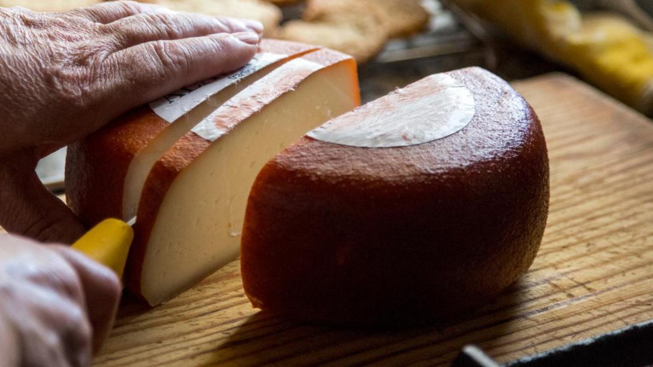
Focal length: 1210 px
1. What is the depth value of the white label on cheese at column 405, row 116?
Depth: 409 mm.
